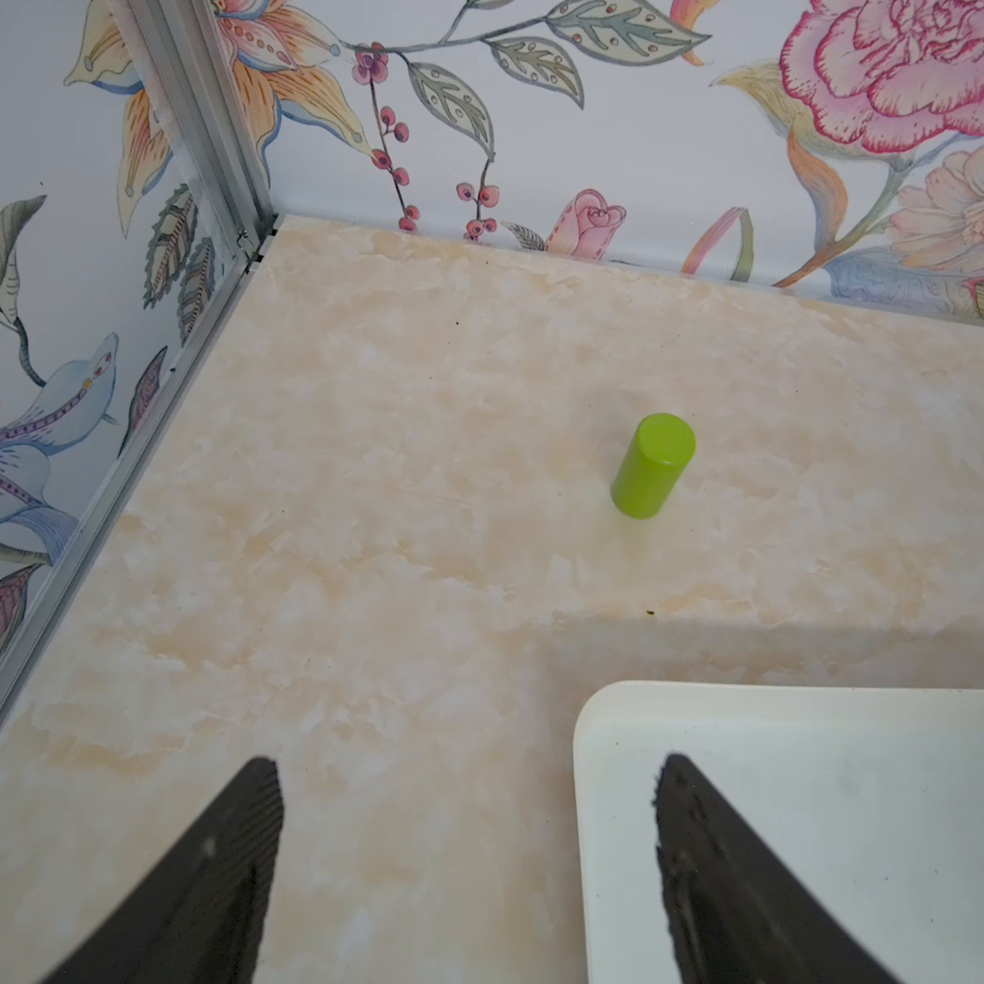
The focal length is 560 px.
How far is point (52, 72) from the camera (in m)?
0.30
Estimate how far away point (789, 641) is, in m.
0.29
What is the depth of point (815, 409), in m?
0.36
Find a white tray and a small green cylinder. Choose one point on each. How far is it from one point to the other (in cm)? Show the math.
White tray: at (952, 812), depth ≈ 24.9 cm
Small green cylinder: at (658, 455), depth ≈ 27.2 cm
Gap in the image plane ≈ 19.4 cm
Depth gap = 27.2 - 24.9 = 2.3 cm
Distance = √(gap in the image plane² + depth gap²) = √(19.4² + 2.3²) = 19.5 cm
